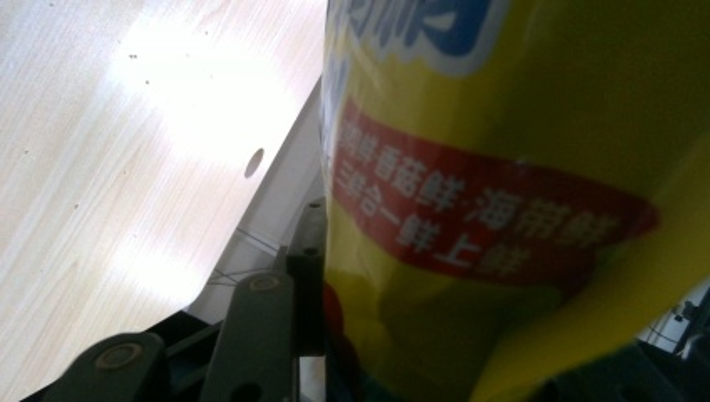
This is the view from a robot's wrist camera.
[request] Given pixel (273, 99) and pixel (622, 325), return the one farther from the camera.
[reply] pixel (273, 99)
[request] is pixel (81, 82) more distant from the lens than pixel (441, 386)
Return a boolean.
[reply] True
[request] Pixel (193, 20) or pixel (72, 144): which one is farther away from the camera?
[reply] pixel (193, 20)
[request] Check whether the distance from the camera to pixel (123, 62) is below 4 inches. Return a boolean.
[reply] False
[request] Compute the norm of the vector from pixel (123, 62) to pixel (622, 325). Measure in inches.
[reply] 9.9
